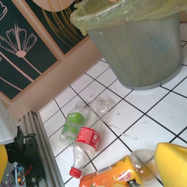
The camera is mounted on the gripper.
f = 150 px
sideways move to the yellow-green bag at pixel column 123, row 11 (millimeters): 91 right
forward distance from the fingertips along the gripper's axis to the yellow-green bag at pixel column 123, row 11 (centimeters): 28.4
